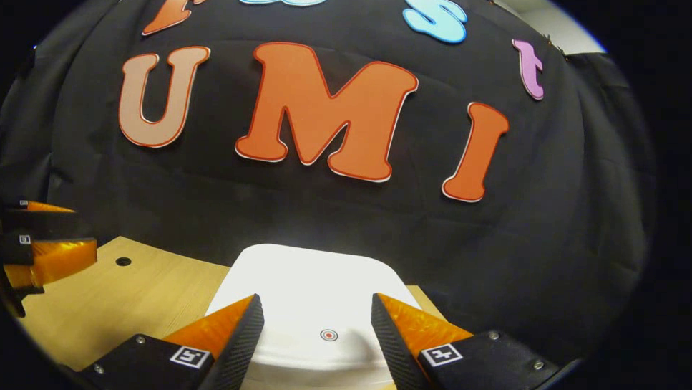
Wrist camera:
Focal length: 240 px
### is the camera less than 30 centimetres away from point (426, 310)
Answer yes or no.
No

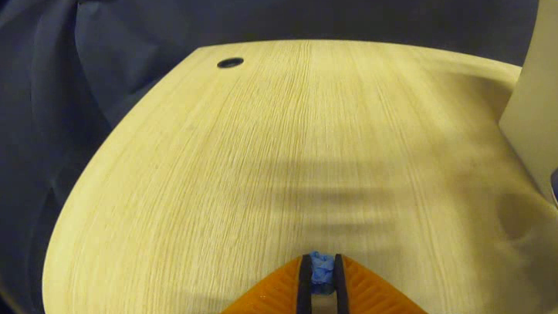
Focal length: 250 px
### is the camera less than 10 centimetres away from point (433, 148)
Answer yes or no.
No

